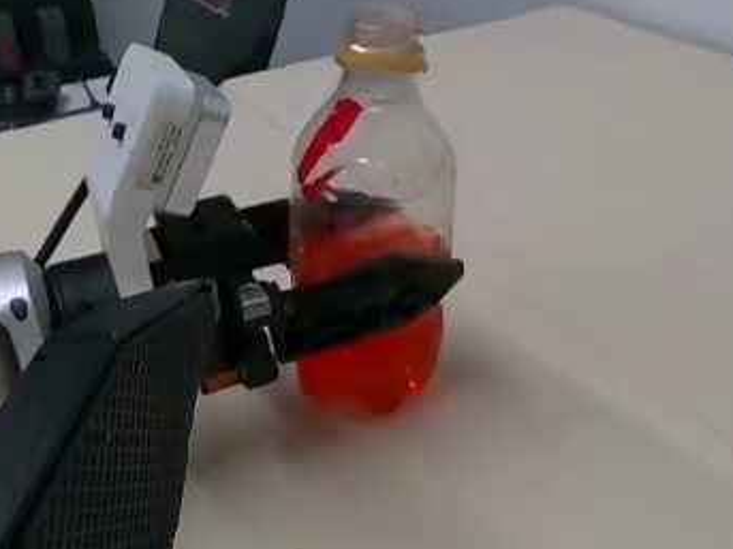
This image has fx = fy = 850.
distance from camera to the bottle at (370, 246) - 30 centimetres
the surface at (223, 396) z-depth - 35 centimetres
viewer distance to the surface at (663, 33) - 76 centimetres
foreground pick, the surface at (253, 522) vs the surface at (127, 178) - the surface at (127, 178)
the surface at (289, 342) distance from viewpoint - 29 centimetres
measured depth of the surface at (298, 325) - 29 centimetres
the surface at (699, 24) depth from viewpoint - 72 centimetres
